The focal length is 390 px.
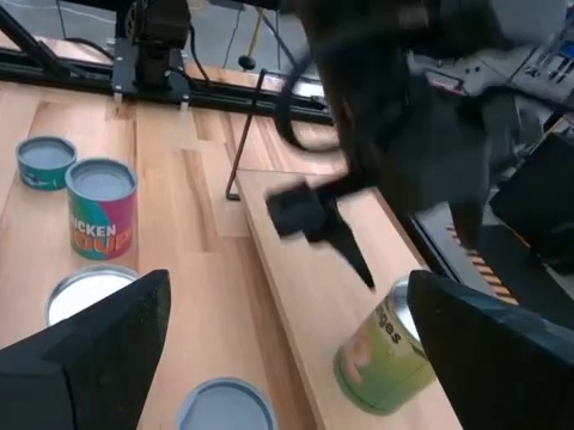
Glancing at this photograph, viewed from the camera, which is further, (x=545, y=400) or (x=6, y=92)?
(x=6, y=92)

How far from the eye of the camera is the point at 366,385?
0.979 ft

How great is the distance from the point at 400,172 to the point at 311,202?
2.55 inches

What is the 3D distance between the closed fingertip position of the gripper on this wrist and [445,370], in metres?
0.042

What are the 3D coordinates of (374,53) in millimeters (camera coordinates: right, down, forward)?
(47, -87, 212)

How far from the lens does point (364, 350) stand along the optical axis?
0.967 feet

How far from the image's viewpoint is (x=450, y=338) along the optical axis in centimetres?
9.0

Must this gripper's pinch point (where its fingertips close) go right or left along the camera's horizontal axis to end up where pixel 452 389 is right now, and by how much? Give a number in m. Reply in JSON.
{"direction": "right", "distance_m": 0.035}

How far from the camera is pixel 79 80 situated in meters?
0.584

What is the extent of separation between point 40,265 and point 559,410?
40.7 cm

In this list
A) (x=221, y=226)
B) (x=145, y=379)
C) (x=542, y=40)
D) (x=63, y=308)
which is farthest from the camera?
(x=221, y=226)

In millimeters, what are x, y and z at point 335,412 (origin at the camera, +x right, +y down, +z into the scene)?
(37, 154, 303)

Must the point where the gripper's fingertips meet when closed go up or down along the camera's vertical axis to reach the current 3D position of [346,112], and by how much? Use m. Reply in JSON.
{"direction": "up", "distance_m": 0.080}

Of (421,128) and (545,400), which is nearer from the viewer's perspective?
(545,400)

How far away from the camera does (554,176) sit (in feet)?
7.208

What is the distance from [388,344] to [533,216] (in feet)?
7.954

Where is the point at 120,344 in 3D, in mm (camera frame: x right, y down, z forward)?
(-32, 25, 73)

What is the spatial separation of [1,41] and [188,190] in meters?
0.440

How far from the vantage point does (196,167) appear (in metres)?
0.547

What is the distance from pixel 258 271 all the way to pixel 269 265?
5.4 centimetres

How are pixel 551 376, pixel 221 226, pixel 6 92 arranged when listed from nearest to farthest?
pixel 551 376 → pixel 221 226 → pixel 6 92

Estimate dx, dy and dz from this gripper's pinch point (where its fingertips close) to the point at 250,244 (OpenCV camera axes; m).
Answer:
(-0.048, 0.016, 0.361)

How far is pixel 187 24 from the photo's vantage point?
558 mm

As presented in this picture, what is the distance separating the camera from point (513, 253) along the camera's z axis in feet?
7.282

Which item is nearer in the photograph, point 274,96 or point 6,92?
point 6,92

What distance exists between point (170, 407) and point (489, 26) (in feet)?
1.072

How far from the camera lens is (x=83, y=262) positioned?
1.231ft
